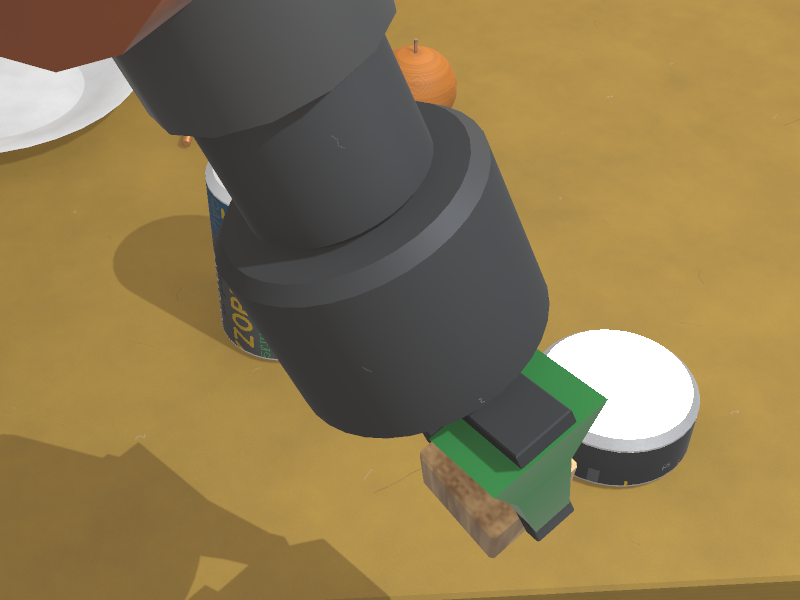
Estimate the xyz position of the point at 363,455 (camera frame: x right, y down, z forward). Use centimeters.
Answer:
(-1.9, 8.0, 57.7)

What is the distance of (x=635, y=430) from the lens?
547 millimetres

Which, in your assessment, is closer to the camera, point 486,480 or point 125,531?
point 486,480

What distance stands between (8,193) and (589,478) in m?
0.422

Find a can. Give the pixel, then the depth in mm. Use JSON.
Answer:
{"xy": [634, 407], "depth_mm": 558}

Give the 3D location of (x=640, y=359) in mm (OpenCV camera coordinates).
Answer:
(125, 31, 583)

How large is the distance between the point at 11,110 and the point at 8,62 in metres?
0.068

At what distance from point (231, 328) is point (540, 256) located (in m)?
0.201

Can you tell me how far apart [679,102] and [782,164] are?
96mm

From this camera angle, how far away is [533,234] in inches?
28.12

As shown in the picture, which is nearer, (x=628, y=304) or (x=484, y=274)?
(x=484, y=274)

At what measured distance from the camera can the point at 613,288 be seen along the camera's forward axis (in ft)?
2.222

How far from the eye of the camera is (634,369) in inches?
22.75

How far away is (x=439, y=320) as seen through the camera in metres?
0.291

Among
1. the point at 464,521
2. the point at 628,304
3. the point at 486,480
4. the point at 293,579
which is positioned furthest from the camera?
the point at 628,304

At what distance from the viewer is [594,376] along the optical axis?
57.3cm

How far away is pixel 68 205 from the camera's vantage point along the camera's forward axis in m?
0.726

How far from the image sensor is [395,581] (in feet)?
1.711
